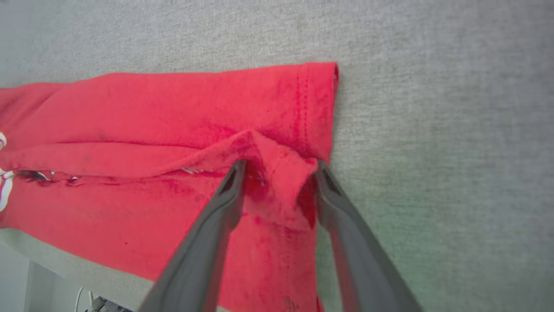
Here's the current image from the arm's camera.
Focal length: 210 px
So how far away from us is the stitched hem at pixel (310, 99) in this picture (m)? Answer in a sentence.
The distance from the camera to the stitched hem at pixel (310, 99) is 0.100 m.
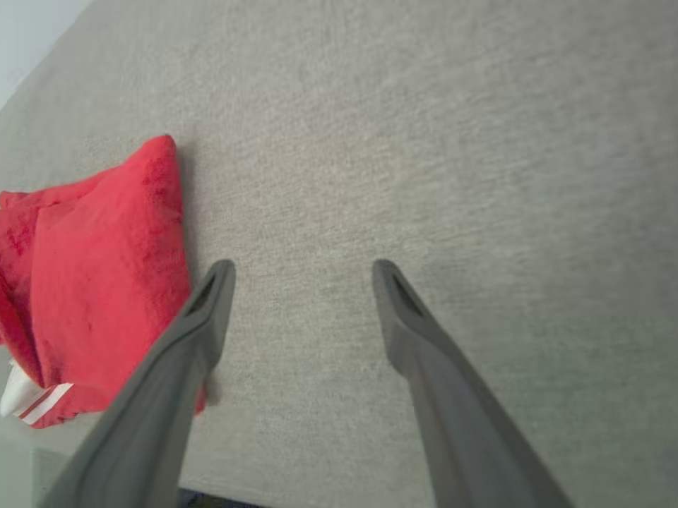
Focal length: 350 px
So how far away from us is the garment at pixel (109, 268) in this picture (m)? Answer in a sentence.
The distance from the camera to the garment at pixel (109, 268) is 0.178 m.
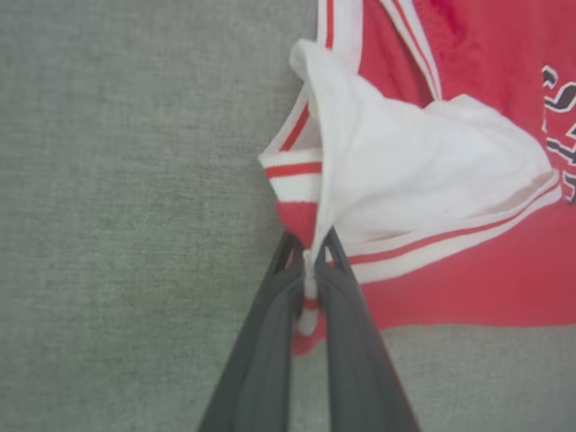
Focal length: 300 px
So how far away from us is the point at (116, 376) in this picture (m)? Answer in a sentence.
The distance from the camera to the point at (116, 376) is 0.122 m.
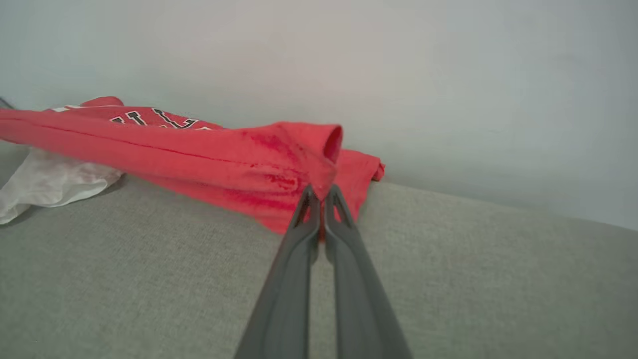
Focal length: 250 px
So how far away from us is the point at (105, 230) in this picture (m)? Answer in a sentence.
The distance from the camera to the point at (105, 230) is 0.208 m.
